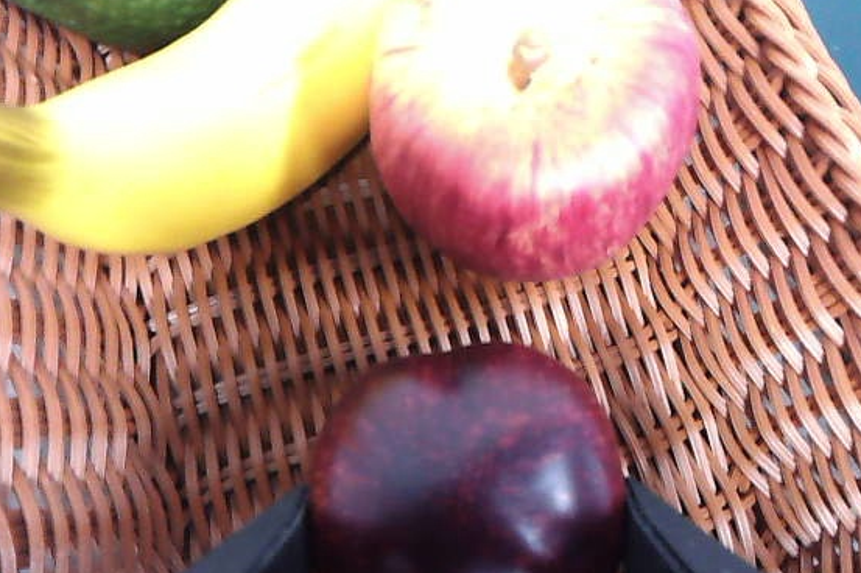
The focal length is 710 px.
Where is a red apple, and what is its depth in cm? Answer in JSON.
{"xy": [536, 106], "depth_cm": 13.0}
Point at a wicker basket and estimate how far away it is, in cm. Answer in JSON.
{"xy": [769, 349], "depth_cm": 16.2}
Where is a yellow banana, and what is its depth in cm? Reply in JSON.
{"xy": [179, 145], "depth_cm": 13.8}
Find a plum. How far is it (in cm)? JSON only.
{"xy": [466, 503], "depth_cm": 10.2}
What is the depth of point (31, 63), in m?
0.178
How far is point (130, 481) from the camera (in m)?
0.154
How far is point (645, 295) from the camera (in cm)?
18.8
